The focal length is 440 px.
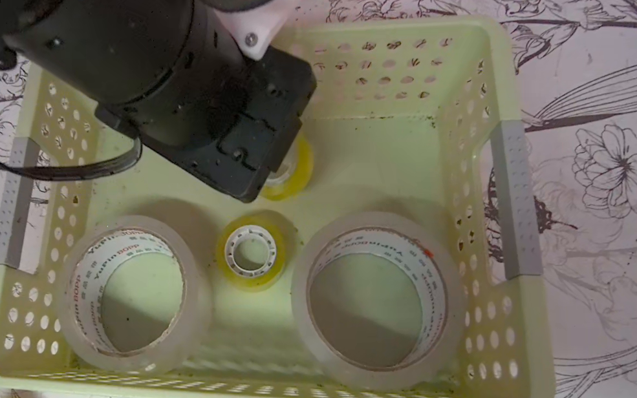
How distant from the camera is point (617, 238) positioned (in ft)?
1.112

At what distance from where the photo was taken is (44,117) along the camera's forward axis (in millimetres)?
270

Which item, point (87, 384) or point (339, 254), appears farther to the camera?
point (339, 254)

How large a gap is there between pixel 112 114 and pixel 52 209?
0.505ft

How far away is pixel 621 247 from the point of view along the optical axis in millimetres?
337

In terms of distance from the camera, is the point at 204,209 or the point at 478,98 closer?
the point at 478,98

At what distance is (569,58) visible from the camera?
0.389 m

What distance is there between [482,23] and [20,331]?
32.5 cm

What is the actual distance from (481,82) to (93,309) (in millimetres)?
286

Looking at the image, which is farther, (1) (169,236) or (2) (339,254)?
(2) (339,254)

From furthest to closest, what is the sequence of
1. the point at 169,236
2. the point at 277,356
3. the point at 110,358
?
the point at 277,356 → the point at 169,236 → the point at 110,358

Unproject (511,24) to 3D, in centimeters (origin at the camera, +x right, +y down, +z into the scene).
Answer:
(14.1, -12.2, 39.9)

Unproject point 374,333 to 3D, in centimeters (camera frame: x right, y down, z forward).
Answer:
(3.5, 8.5, 30.2)

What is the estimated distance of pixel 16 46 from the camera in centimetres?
10.5

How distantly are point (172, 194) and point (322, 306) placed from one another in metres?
0.140

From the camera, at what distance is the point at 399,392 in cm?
28.0

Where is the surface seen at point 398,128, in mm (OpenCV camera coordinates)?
(55, -47, 361)

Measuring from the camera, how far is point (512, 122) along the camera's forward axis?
27.1cm

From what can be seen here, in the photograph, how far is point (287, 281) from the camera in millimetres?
312

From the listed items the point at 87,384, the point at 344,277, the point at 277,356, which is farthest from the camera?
the point at 344,277

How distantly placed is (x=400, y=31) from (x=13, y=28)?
237 millimetres

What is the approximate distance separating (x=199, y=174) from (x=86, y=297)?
150 millimetres

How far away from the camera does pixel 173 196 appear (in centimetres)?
33.0
